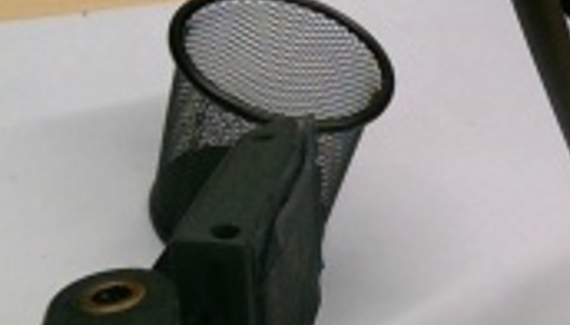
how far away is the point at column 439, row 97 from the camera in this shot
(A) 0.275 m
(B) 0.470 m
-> B
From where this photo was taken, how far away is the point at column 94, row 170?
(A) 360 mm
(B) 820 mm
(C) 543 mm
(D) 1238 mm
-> A
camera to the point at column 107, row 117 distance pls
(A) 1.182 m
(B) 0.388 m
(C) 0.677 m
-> B
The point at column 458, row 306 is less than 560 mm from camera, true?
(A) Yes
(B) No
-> A
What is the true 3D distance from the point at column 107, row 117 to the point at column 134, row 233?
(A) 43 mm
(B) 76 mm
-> B
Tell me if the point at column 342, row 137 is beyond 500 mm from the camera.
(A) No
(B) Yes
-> A
